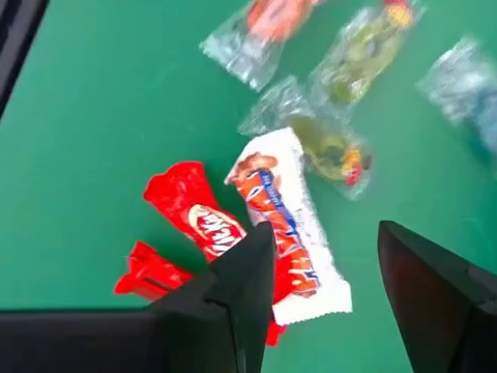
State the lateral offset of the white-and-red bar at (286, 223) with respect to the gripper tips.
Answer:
It's 0.5 inches left.
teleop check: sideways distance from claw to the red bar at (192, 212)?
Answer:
It's 2.3 inches left.
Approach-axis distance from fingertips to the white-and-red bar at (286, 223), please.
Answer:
Still 2.0 inches.
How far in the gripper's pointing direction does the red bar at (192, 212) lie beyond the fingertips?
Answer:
Still 2.0 inches.
